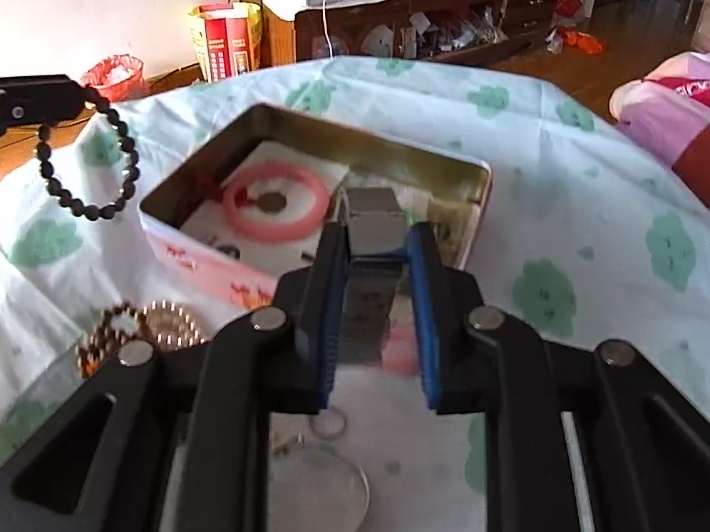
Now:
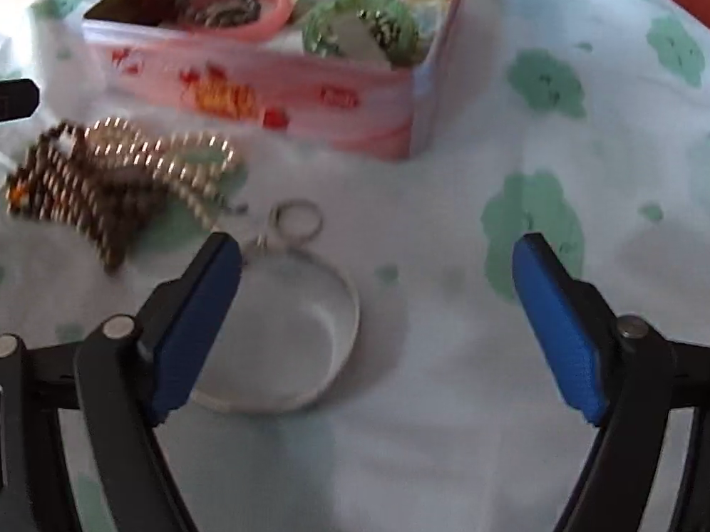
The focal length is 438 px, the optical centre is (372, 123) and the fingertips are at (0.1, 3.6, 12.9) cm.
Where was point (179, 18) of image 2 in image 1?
[224, 200]
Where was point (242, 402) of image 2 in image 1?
out of view
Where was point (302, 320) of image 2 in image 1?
[328, 496]
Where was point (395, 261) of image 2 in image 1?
[399, 458]
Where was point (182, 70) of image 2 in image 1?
[233, 282]
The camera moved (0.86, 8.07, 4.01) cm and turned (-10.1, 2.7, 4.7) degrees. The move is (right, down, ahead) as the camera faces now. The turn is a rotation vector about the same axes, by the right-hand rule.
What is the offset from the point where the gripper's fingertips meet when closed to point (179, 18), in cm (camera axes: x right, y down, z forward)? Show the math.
In image 1: (224, 200)
Lens distortion: too large to triangulate
Depth ≈ 26.4 cm
Right of the camera ≈ -12.8 cm
Down from the camera ≈ -6.9 cm
Offset = (right, down, depth) - fingertips = (-12.8, -6.9, 26.4) - (0.1, 3.6, 12.9) = (-12.9, -10.5, 13.5) cm
If I closed now, would that point be between the fingertips? no
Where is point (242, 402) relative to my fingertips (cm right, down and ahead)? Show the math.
In image 1: out of view, so can't triangulate
Depth ≈ 11.3 cm
Right of the camera ≈ -4.1 cm
Down from the camera ≈ 8.8 cm
Offset = (right, down, depth) - fingertips = (-4.1, 8.8, 11.3) - (0.1, 3.6, 12.9) = (-4.2, 5.2, -1.6) cm
If I closed now, would that point be between the fingertips? no
